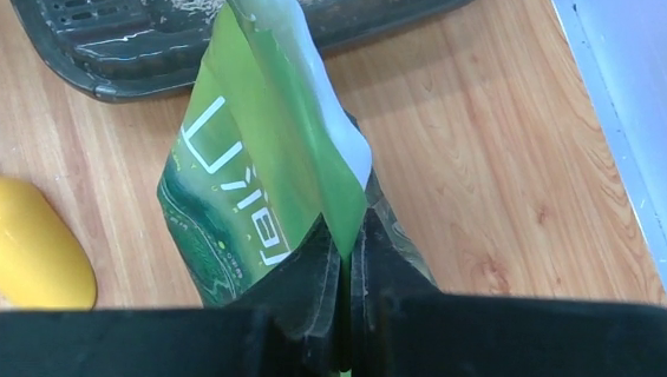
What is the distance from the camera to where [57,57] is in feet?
1.062

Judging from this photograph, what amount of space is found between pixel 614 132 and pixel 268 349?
52.3 centimetres

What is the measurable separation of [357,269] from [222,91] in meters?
0.120

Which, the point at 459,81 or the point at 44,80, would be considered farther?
the point at 459,81

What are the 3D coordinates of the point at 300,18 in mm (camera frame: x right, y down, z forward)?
(-7, -35, 102)

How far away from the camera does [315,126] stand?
104 mm

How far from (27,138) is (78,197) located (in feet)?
0.192

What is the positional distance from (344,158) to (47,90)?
1.188 ft

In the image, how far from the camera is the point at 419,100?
433 millimetres

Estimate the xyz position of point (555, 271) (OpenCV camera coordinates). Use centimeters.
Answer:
(19.1, 7.1, 43.3)

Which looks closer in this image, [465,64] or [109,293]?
[109,293]

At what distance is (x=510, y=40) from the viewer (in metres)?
0.454

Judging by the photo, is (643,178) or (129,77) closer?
(129,77)

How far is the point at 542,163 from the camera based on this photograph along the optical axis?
0.444m

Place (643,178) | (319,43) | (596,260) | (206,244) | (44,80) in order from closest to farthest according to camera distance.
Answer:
(206,244), (319,43), (44,80), (596,260), (643,178)

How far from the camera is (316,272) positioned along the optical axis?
0.315ft

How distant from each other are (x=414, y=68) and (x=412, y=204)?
119mm

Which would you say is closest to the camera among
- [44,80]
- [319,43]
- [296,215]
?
[296,215]

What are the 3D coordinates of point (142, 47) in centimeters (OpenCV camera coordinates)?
(-12.0, -8.9, 31.7)

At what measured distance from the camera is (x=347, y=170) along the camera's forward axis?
0.346 ft

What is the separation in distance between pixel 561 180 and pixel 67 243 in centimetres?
40.2

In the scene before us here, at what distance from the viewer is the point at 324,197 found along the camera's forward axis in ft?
0.355

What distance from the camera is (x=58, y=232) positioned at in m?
0.362
